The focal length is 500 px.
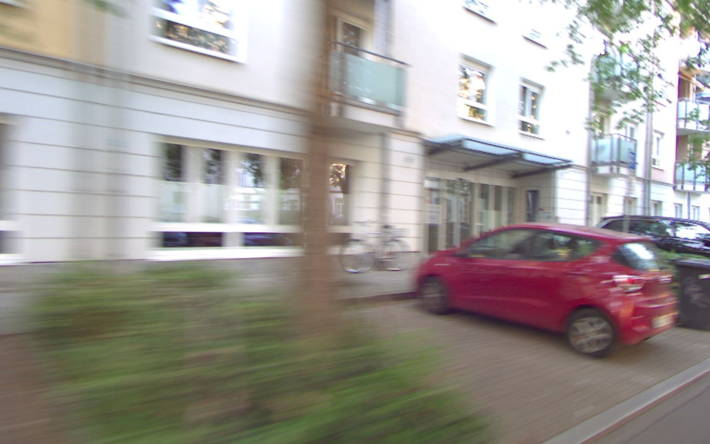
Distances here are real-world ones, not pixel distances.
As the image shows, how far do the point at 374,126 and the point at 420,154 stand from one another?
1.98 m

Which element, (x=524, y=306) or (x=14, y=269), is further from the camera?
(x=14, y=269)

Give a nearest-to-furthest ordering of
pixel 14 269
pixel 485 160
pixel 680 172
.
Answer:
pixel 14 269 → pixel 485 160 → pixel 680 172

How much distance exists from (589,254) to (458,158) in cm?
927

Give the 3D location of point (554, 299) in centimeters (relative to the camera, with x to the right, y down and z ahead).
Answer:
(248, 93, 615)

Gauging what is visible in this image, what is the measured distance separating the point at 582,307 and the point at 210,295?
14.7 feet

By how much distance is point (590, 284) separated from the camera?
19.1 feet

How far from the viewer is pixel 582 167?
57.1ft

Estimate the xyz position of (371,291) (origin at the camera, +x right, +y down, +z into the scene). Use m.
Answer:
(0.28, 1.11, 8.18)

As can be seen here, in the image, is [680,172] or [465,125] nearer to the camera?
[465,125]

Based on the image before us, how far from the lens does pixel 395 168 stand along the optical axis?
1155cm

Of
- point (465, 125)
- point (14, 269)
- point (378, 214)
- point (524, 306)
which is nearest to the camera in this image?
point (524, 306)

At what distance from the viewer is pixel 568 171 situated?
54.8 feet

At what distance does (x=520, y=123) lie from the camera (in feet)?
48.8

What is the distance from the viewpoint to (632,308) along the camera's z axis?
5.54 m

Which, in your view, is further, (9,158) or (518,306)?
(9,158)

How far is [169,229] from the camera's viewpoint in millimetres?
8373

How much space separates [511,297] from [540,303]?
41 cm

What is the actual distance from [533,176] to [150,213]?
511 inches

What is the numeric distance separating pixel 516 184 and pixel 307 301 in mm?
12059

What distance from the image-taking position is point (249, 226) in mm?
9365

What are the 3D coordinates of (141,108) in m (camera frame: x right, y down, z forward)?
(-3.41, -1.74, 7.97)

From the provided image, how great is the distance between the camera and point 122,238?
779cm
